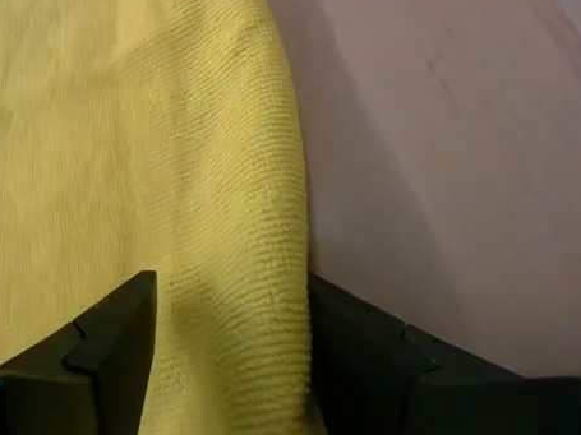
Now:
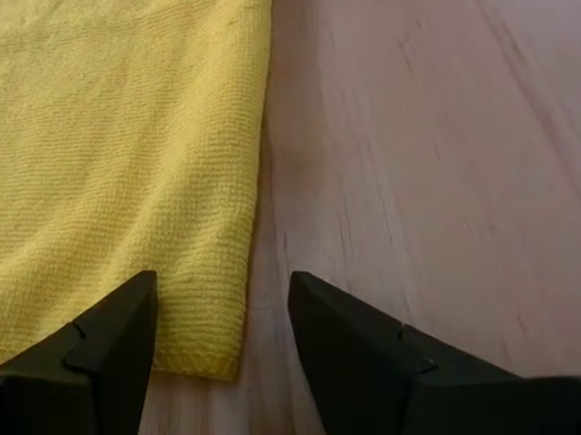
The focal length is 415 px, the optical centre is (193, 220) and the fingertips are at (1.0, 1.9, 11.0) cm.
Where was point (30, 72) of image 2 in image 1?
[8, 165]
